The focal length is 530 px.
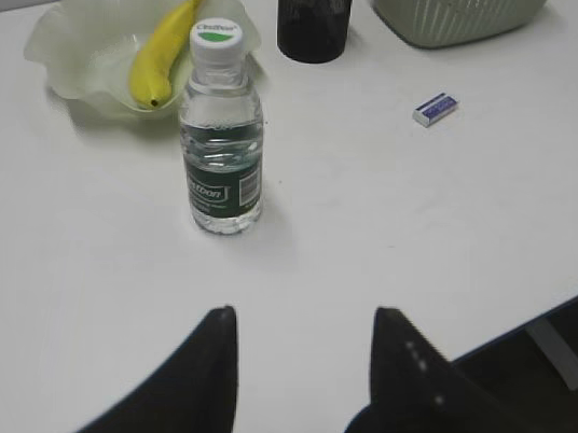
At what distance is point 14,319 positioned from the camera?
0.375m

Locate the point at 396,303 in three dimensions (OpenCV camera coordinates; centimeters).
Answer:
(8.0, 6.5, 39.7)

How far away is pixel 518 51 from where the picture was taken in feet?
2.009

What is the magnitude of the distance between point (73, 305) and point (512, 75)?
0.495 metres

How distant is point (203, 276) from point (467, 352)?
198 millimetres

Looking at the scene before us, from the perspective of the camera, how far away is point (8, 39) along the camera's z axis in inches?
22.70

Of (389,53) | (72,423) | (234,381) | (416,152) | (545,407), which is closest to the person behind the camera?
(234,381)

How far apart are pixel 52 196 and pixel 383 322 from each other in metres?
0.400

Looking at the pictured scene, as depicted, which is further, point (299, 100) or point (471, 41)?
point (471, 41)

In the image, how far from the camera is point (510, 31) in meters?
0.635

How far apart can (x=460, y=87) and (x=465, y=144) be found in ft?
0.294

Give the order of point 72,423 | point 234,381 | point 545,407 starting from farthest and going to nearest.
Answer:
point 545,407, point 72,423, point 234,381

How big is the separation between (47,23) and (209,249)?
28.8cm

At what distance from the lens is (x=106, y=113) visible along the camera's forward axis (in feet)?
1.580

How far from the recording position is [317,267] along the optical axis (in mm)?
413

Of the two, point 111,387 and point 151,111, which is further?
point 151,111

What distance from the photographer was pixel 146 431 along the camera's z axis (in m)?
0.073

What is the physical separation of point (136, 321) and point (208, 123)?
0.151m

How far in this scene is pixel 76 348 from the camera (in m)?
0.364

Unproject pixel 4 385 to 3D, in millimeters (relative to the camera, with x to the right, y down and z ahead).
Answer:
(-182, 108, 347)

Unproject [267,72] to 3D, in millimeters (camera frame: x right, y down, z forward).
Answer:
(-22, -154, 564)

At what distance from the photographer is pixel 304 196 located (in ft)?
1.500
